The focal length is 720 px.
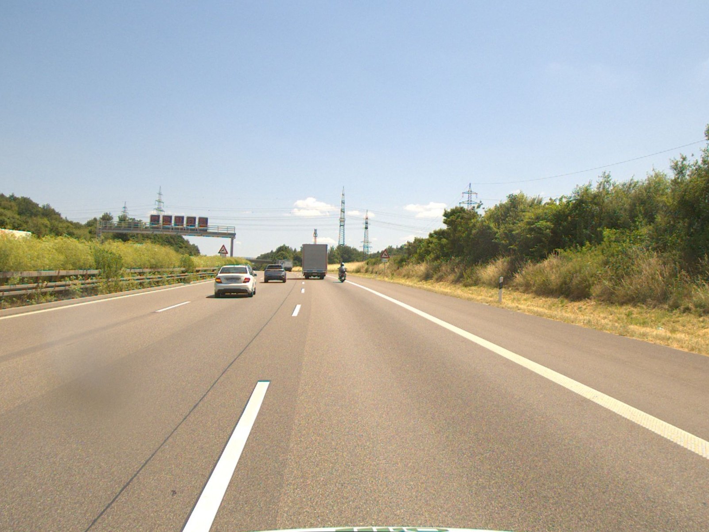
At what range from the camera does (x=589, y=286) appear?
90.1 ft

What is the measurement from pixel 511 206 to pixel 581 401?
41.6 m

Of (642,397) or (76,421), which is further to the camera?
(642,397)

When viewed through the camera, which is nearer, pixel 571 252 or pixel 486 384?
pixel 486 384

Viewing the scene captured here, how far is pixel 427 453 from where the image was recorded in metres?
5.94

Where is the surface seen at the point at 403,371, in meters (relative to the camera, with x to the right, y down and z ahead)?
(0.71, 1.46, 10.35)

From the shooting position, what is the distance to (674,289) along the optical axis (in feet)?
69.3

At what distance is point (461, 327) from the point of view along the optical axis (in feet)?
58.5

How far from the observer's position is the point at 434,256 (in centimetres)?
6931

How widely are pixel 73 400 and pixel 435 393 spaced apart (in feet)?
13.9

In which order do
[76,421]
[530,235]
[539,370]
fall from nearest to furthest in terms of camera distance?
[76,421] < [539,370] < [530,235]

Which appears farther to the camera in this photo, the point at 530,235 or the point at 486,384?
the point at 530,235

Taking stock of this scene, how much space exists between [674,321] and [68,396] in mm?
16181

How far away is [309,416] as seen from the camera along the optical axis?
727cm

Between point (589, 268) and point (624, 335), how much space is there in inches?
507

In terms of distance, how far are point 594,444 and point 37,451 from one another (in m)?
4.71

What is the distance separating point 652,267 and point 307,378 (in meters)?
17.6

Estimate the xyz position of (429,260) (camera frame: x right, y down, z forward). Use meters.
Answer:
(7.60, -0.49, 72.98)

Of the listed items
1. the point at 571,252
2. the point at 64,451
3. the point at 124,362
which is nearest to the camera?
the point at 64,451

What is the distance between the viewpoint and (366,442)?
6.20 meters

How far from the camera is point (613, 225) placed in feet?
111

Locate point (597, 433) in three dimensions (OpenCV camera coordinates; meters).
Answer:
(2.24, 1.47, 6.61)

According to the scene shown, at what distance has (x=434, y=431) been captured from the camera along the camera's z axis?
262 inches
